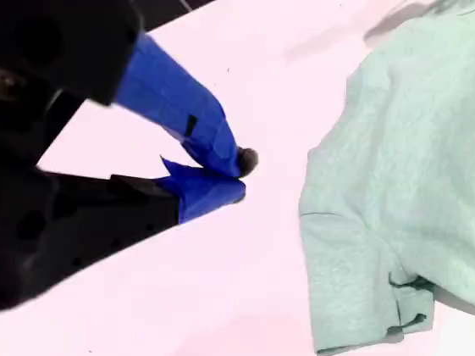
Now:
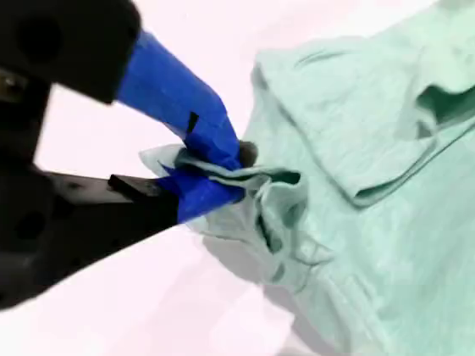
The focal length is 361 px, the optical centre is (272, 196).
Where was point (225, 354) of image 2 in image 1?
[258, 294]
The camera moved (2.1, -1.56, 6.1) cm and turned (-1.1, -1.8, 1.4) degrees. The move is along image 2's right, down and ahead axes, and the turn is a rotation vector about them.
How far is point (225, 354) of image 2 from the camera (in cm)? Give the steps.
Same point in image 1: (258, 294)
Lens distortion: too large to triangulate
Depth by eye ≈ 16.6 cm
